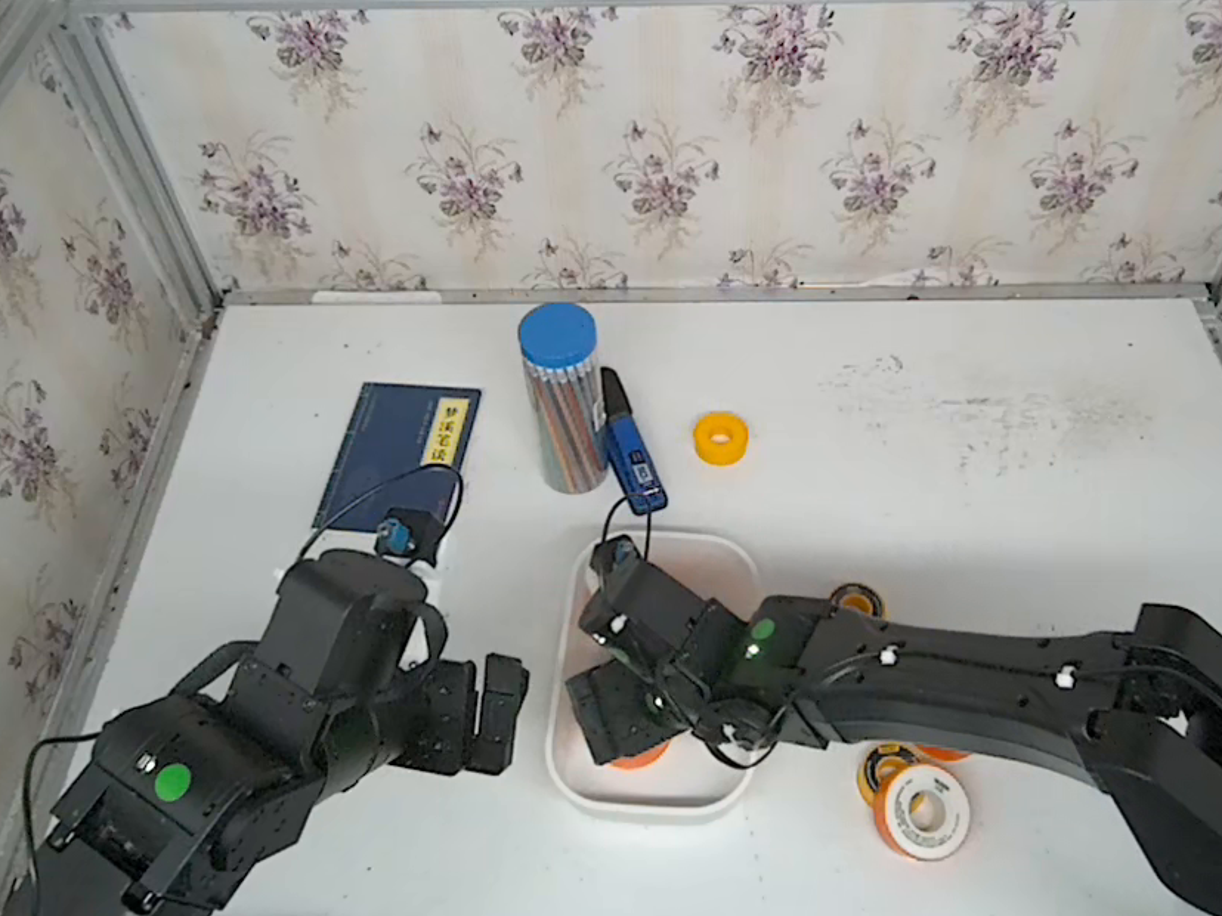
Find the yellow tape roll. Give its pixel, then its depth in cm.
(721, 439), 109.8 cm
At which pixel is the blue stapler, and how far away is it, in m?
(642, 486), 1.028 m
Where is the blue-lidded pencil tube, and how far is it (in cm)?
(560, 342), 93.5 cm
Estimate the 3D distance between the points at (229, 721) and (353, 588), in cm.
8.6
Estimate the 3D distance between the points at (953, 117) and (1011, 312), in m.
0.248
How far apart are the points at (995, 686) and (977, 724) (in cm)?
2.4
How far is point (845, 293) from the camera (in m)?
1.267
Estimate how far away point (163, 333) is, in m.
1.203
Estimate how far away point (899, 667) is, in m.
0.569
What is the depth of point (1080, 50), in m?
1.061
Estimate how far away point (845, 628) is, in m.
0.612
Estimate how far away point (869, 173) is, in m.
1.173
